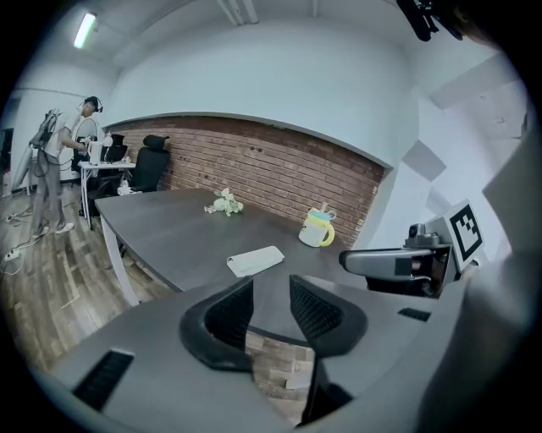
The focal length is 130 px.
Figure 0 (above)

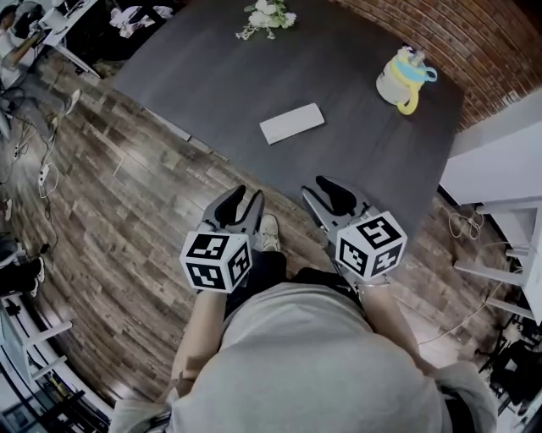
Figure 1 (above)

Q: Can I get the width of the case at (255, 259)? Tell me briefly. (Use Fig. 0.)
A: I'd estimate 62 mm.
